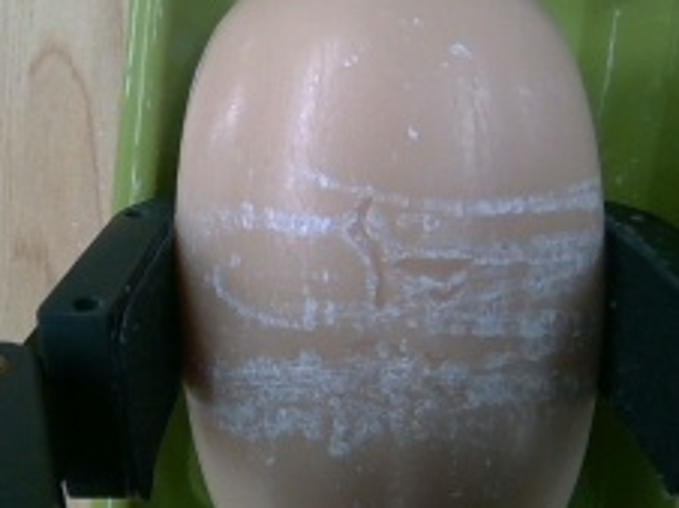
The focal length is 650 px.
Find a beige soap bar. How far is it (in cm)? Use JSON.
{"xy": [392, 196], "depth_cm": 6.8}
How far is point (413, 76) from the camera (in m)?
0.068
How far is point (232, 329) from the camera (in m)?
0.074
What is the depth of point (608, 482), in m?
0.099
